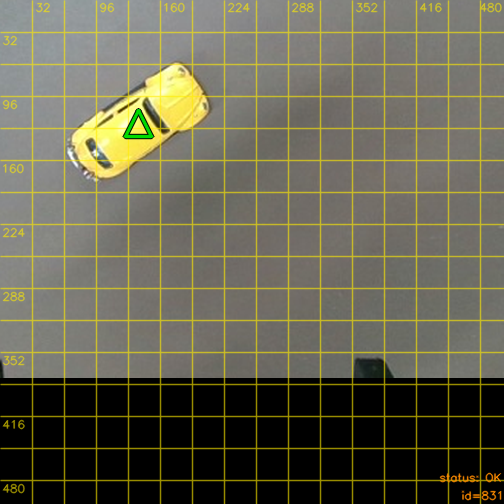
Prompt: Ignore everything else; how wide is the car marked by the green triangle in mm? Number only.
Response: 44

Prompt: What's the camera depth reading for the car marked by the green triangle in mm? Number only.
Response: 428

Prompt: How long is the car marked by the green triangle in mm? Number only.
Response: 113

